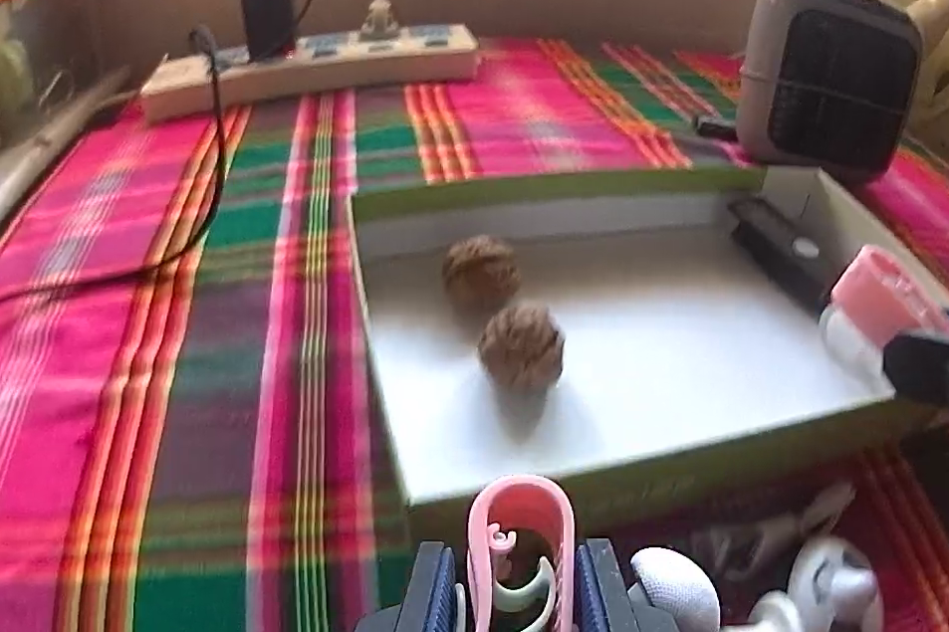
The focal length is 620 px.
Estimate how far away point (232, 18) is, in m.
0.478
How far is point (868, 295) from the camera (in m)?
0.145
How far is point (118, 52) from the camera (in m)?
0.464
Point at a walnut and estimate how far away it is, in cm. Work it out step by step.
Position in the image: (520, 348)
Opposite edges: (518, 389), (523, 303)
Apparent size = sqrt((523 - 518)^2 + (389 - 303)^2) = 86 px
Physical size ≈ 2.8 cm
Distance = focal length * physical size / apparent size = 620 * 2.8 / 86 = 20.2 cm
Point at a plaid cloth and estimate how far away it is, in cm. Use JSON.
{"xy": [138, 497], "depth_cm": 17.2}
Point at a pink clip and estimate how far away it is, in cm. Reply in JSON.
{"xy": [509, 506], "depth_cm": 12.3}
